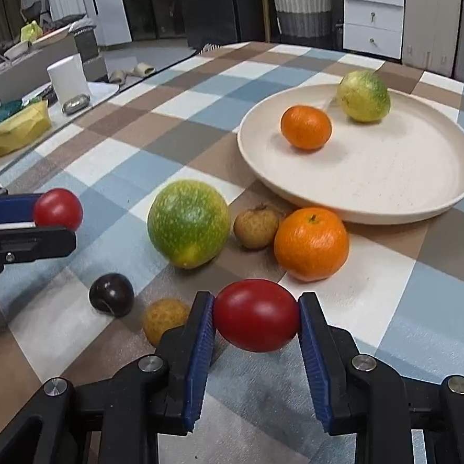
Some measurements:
[request] Under the rule 'ignore the orange located at 311,241 unless it is the farther of it and the yellow-green fruit located at 363,98 from the lens', is the orange located at 311,241 ignored?
[reply] yes
[request] If you spun the picture half a turn, which of the orange located at 311,241 or the yellow-green fruit located at 363,98 would sit higher in the frame?
[reply] the orange
[request] In normalised coordinates running from -1 at the left edge to +1 at the right edge, is the orange located at 311,241's horizontal coordinate negative or positive?
[reply] positive
[request] Drawing a vertical divider line midway between the orange located at 311,241 and the speckled green fruit located at 189,213, which side of it is the orange located at 311,241 on, left or right?
[reply] right
[request] In a nearest-first ordering of the orange located at 311,241 and the yellow-green fruit located at 363,98 by distance from the camera, would placing the yellow-green fruit located at 363,98 first be correct or wrong?
[reply] wrong
[request] Which is safer from a crop that removes the bottom part of the photo, the yellow-green fruit located at 363,98 or the speckled green fruit located at 189,213?
[reply] the yellow-green fruit
